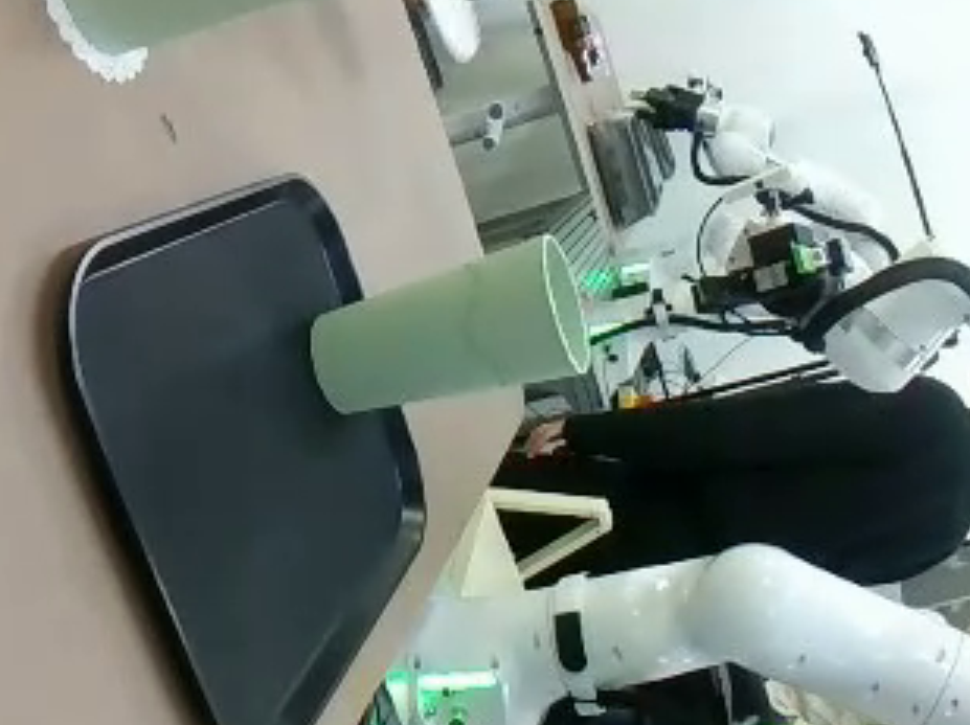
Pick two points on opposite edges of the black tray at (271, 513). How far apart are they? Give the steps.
True size ≈ 26.3 cm
Opposite edges: (171, 214), (332, 690)
Apparent size = √((332 - 171)² + (690 - 214)²) = 502 px
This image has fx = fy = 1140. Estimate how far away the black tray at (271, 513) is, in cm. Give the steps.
Distance = focal length · true size / apparent size = 1140 · 26.3 / 502 = 59.7 cm
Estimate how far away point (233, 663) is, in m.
0.526
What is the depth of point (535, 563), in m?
1.789
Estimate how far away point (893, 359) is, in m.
1.058
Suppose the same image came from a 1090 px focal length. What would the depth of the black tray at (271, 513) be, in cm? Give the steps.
Distance = focal length · true size / apparent size = 1090 · 26.3 / 502 = 57.1 cm
